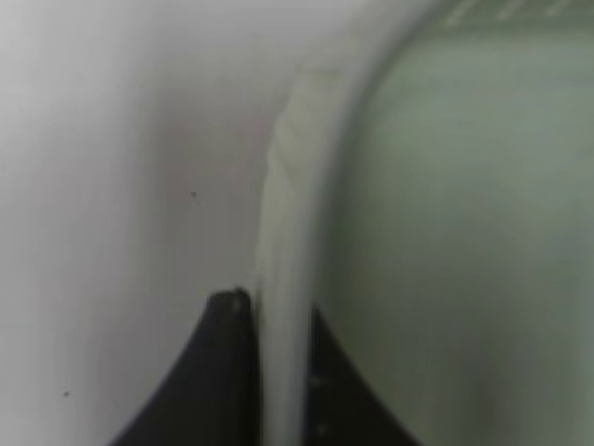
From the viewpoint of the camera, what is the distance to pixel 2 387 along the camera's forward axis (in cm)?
21.5

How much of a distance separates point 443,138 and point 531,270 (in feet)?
0.144

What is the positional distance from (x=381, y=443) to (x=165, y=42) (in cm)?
14.3

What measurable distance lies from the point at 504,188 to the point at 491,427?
0.208 ft

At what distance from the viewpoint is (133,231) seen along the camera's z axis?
0.211 m

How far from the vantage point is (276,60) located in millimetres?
205

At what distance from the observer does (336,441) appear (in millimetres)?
82

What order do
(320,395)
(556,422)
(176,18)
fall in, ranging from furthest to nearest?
(556,422) > (176,18) > (320,395)

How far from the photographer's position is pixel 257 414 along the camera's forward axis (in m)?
0.112

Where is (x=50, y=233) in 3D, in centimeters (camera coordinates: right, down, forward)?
(-6.5, 0.3, 20.7)

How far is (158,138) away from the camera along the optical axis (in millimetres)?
206

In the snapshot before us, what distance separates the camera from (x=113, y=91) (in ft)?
0.659

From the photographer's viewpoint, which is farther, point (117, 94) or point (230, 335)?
point (117, 94)

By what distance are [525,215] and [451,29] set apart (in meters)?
0.053

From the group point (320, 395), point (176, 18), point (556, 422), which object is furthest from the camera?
point (556, 422)

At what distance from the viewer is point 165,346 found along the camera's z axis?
0.220 m

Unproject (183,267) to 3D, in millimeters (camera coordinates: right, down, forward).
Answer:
(-31, 12, 215)

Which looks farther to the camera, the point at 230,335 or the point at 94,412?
the point at 94,412

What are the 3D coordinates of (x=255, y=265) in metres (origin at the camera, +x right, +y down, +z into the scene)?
(-0.011, 0.011, 0.216)

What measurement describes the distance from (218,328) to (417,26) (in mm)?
119

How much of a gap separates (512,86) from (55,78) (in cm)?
11.6

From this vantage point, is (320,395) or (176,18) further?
(176,18)

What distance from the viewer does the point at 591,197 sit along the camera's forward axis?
215 mm
